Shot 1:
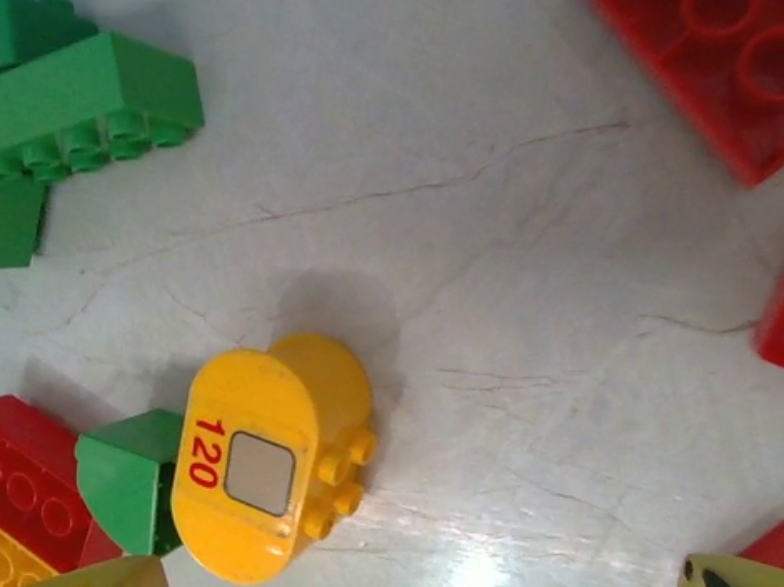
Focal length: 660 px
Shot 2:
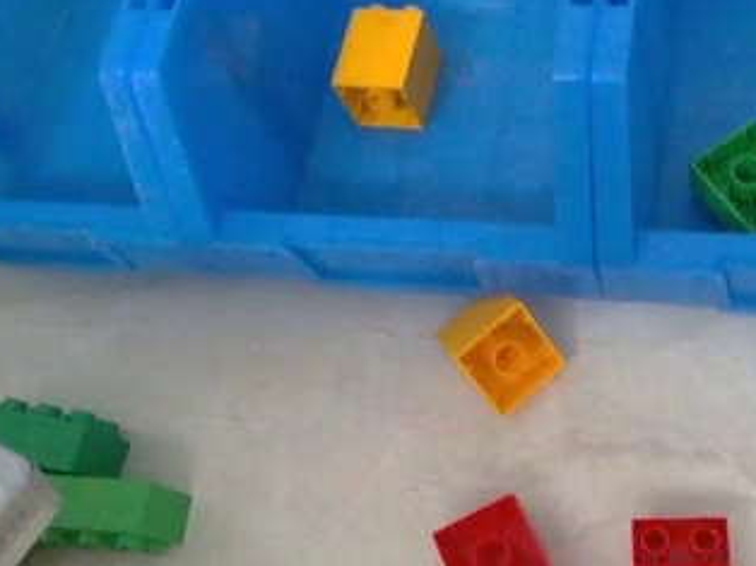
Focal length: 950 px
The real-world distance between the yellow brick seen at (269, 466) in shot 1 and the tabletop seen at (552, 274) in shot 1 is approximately 8.4cm.
